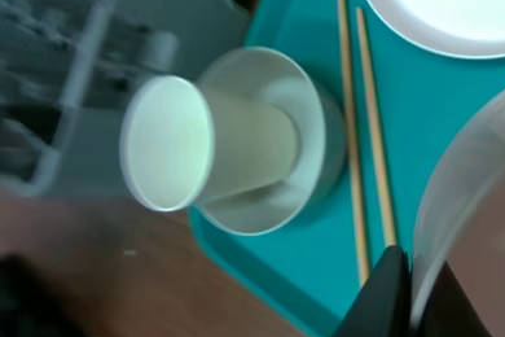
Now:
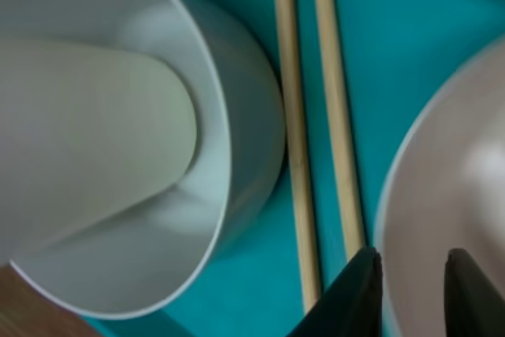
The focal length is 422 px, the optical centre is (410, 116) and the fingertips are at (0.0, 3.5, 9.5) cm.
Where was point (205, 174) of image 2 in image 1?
[301, 171]
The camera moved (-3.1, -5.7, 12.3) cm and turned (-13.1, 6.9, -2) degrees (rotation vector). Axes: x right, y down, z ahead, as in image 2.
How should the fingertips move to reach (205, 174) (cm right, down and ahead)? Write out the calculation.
Same point in image 1: (301, 171)
Lens distortion: small
Corrected for the turn = (301, 171) rotated by (13.1, -6.9, 2) degrees = (245, 69)
Parallax in y = 69 - 174 = -105 px
Pixels from centre = 69 - 116 = -47 px
Depth = (focal length · move down - pixels from centre · move ahead) / parallax = (422 · (-5.7) - (-47) · 12.3) / (-105) = (-2405.4 - (-578.1)) / (-105) = -1827.3 / (-105) = 17.4 cm
Right of the camera = (x - centre x) · depth / focal length = (205 - 410) · 17.4 / 422 = -8.5 cm
Down from the camera = (y - centre y) · depth / focal length = (174 - 116) · 17.4 / 422 = 2.4 cm
Offset = (right, down, depth) - fingertips = (-8.5, 2.4, 17.4) - (0.0, 3.5, 9.5) = (-8.5, -1.1, 7.9) cm
Between the fingers? no
